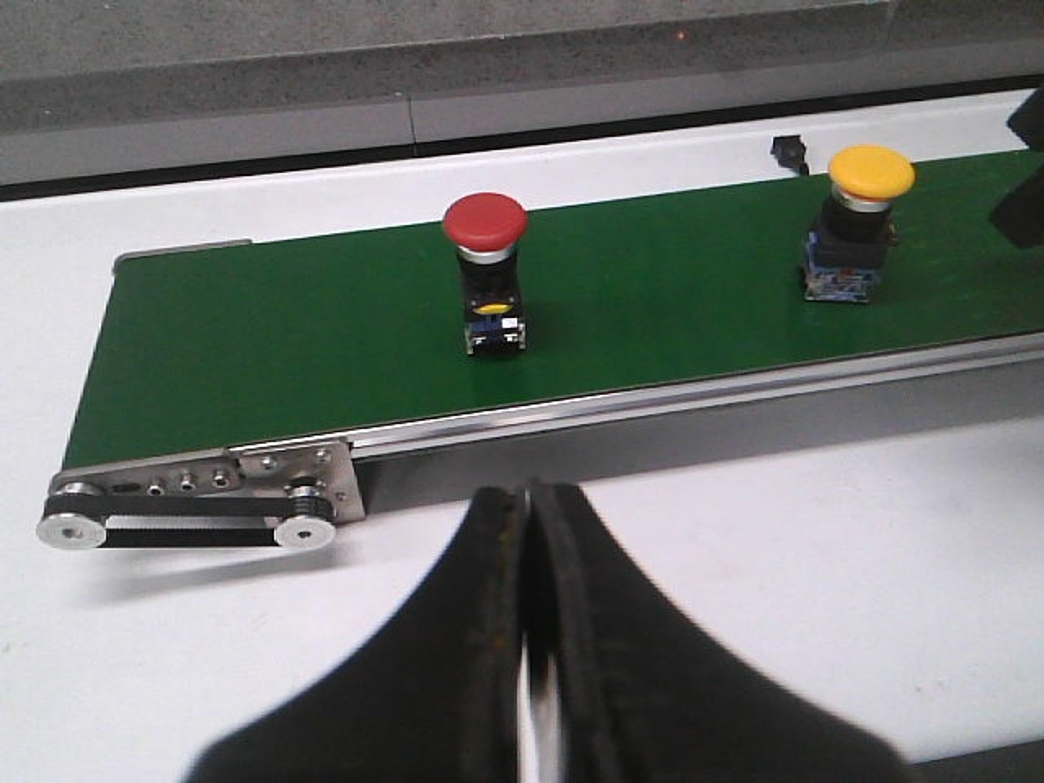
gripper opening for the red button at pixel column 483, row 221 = 3.5 centimeters
